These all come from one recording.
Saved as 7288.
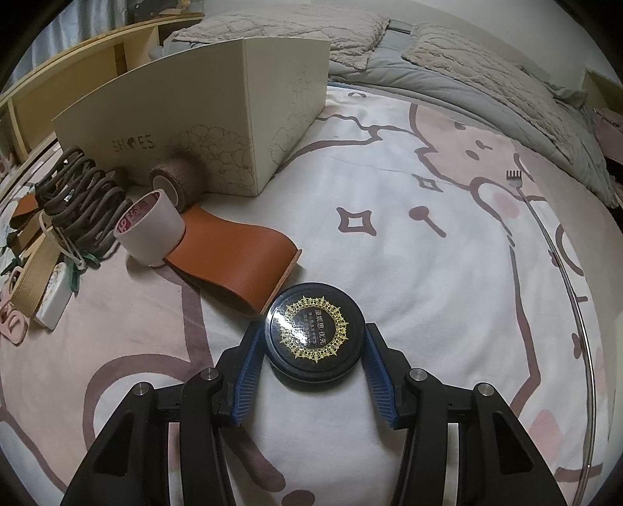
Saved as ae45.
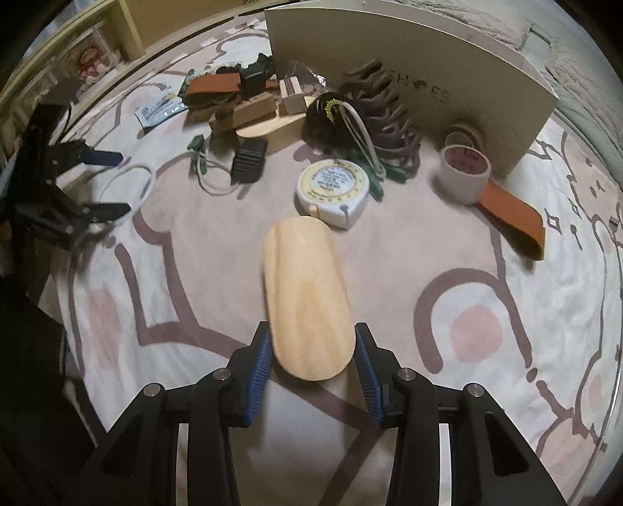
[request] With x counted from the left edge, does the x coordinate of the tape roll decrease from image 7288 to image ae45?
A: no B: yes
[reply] A
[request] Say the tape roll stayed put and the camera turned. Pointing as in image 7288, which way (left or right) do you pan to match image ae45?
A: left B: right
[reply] A
